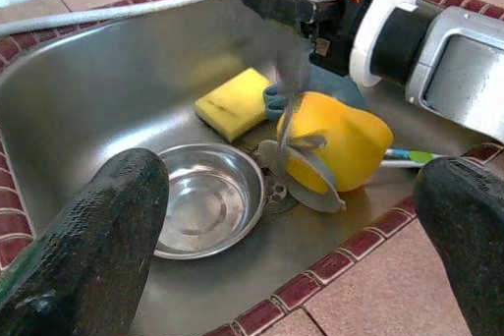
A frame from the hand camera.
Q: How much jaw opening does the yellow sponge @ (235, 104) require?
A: 3.5 in
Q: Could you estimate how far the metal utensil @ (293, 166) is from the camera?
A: 14.8 in
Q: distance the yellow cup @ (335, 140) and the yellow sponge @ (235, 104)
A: 6.6 in
